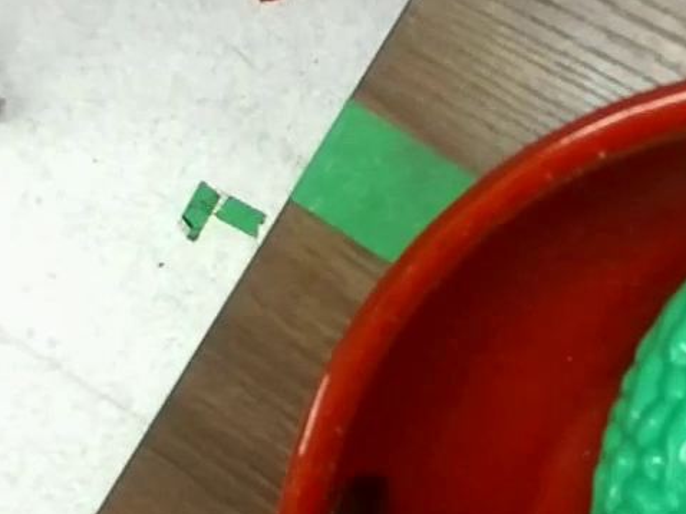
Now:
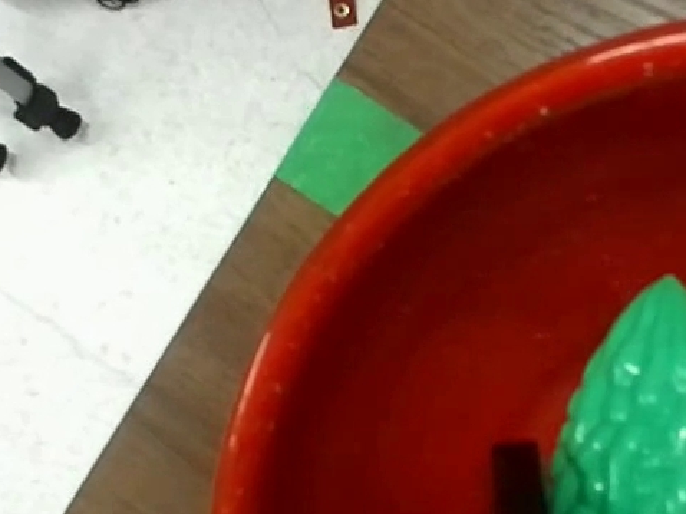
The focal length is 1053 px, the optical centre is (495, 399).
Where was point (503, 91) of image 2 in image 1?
[560, 135]
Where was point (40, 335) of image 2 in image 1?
out of view
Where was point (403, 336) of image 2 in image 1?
[449, 369]
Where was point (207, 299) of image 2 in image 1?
[224, 323]
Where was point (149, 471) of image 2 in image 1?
[170, 497]
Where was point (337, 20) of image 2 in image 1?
out of view
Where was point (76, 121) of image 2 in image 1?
out of view
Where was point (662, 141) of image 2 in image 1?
out of view
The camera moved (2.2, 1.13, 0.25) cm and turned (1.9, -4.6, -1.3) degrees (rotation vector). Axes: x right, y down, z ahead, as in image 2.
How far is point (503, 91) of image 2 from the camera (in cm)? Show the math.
In image 1: (560, 135)
Lens distortion: small
Corrected for the turn = (560, 135) rotated by (-1.9, 4.6, 1.3) degrees = (650, 172)
Shift in x = 650 - 503 = 147 px
Pixels from centre = 650 - 495 = 155 px
Depth = (focal length * move right - pixels from centre * move ahead) / shift = (1053 * 2.2 - 155 * 0.25) / 147 = (2316.6 - 38.75) / 147 = 2277.85 / 147 = 15.5 cm
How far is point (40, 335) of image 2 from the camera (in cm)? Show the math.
In image 1: out of view, so can't triangulate
Estimated depth ~ 102.9 cm
